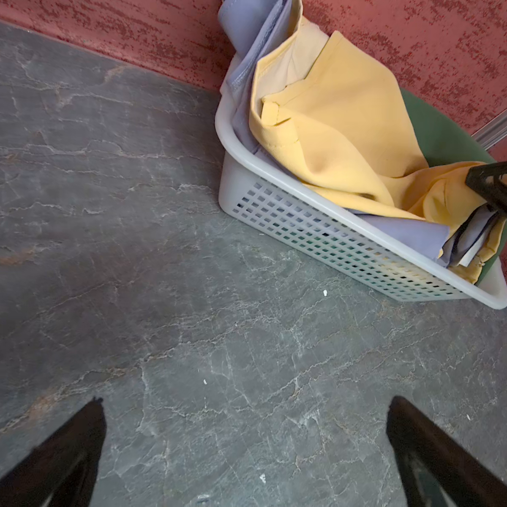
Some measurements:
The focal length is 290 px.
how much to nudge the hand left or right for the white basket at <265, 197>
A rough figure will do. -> right: 2 centimeters
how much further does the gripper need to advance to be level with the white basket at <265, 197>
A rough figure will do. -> 19 centimeters
